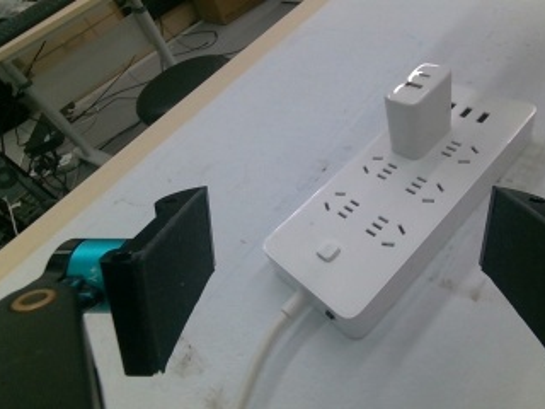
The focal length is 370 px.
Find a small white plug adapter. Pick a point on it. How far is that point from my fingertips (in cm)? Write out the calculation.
Where the fingertips would meet: at (346, 229), depth ~ 11.4 cm
Small white plug adapter: at (419, 99), depth ~ 23.5 cm
Forward = object depth - fingertip depth = 23.5 - 11.4 = 12.1 cm
Right of the fingertips ~ 5.7 cm
Down from the fingertips ~ -7.4 cm
Straight-line distance = sqrt(forward**2 + right**2 + down**2) = sqrt(12.1**2 + 5.7**2 + (-7.4)**2) = 15.3 cm
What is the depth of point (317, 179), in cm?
32.3
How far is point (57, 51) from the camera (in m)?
1.506
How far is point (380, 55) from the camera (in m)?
0.431
